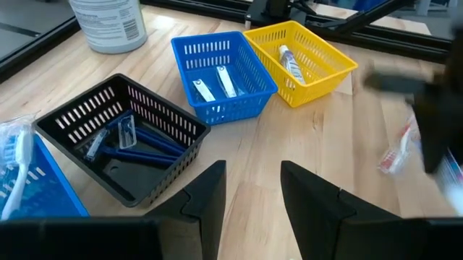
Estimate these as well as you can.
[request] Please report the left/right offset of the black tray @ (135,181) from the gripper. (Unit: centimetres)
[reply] 12.1 left
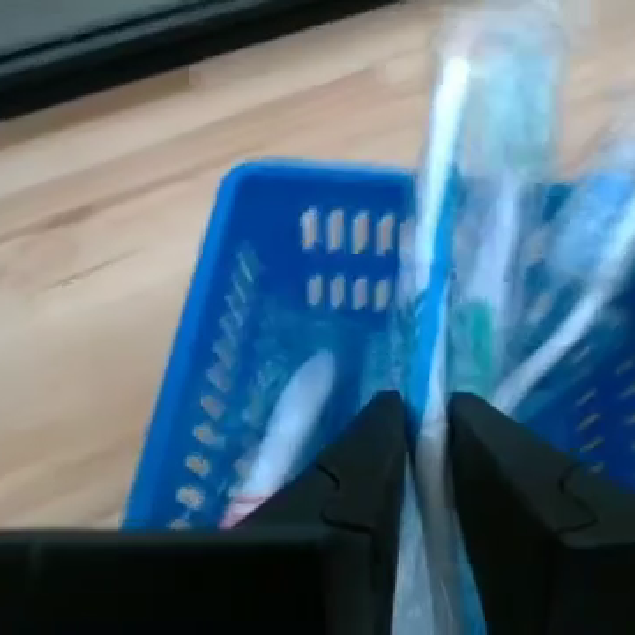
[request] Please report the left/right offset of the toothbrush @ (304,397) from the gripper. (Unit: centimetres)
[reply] 3.0 left
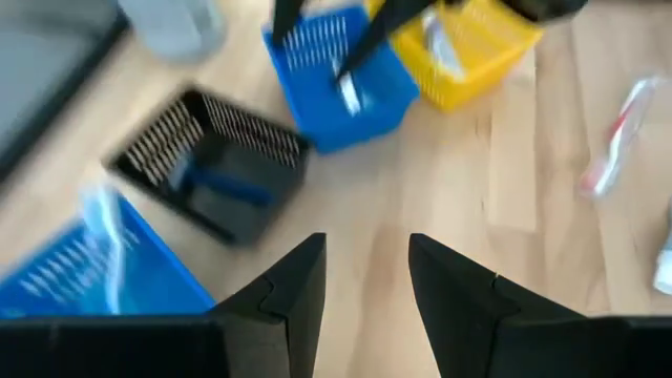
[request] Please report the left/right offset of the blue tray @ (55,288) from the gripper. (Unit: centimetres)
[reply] 23.6 left
